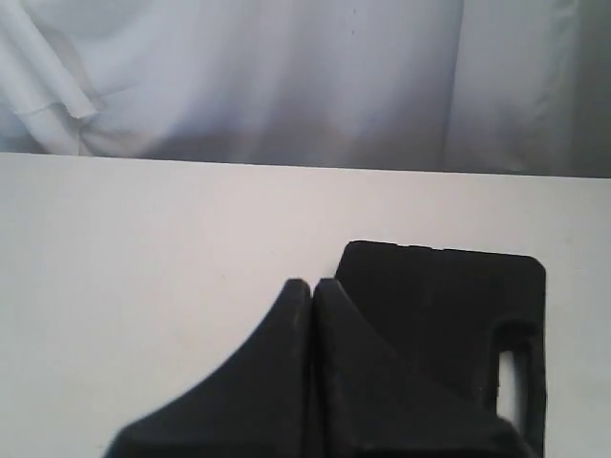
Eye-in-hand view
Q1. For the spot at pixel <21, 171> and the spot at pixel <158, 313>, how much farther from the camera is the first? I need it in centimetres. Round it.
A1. 33 centimeters.

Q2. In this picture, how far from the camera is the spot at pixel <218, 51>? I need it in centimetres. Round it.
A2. 81 centimeters.

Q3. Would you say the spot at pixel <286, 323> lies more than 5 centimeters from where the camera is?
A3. Yes.

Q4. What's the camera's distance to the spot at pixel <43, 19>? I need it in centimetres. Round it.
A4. 83 centimeters.

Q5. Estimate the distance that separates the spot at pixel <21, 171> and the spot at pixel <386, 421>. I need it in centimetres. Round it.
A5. 106 centimeters.

